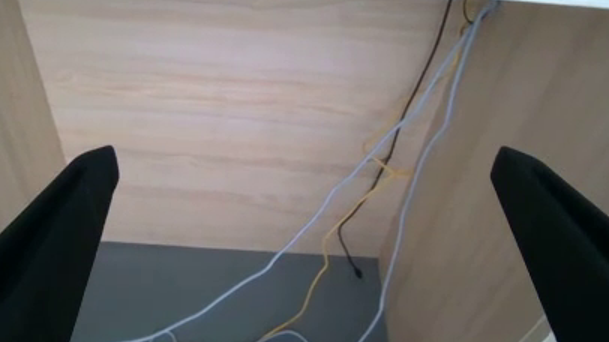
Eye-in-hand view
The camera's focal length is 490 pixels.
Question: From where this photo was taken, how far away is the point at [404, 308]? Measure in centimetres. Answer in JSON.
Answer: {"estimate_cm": 114.7}

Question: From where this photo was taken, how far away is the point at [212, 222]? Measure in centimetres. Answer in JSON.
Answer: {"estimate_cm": 128.2}

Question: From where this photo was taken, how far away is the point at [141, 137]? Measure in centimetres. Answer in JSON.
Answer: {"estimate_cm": 107.3}

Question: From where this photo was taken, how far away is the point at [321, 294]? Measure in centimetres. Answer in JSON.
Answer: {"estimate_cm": 129.3}

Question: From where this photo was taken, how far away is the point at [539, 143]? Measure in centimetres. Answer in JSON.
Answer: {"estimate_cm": 69.3}

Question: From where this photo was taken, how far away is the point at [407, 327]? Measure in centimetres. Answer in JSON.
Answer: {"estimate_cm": 112.7}

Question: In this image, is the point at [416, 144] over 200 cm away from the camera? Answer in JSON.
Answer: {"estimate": false}

